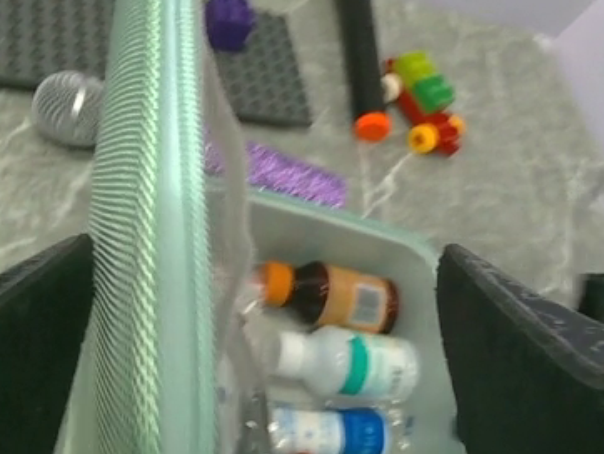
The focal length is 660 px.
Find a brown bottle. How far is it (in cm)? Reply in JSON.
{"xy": [322, 294], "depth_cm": 44.5}
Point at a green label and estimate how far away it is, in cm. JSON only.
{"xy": [361, 358], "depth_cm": 42.3}
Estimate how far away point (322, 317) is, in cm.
44.6
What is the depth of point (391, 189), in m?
0.607
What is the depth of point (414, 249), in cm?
46.2
